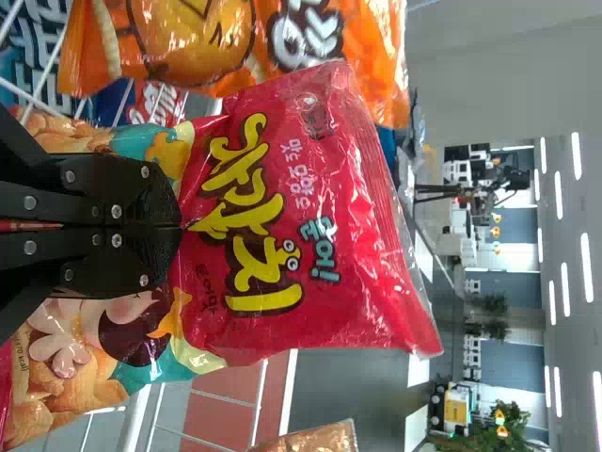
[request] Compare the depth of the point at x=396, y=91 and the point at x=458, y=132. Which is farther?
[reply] The point at x=458, y=132.
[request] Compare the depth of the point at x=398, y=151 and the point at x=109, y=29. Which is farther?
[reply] The point at x=398, y=151.
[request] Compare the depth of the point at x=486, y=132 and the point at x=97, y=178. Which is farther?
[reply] The point at x=486, y=132.
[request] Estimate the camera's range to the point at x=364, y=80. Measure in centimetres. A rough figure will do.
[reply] 26 centimeters.
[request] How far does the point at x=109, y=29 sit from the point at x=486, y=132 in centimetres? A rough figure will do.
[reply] 203 centimeters.
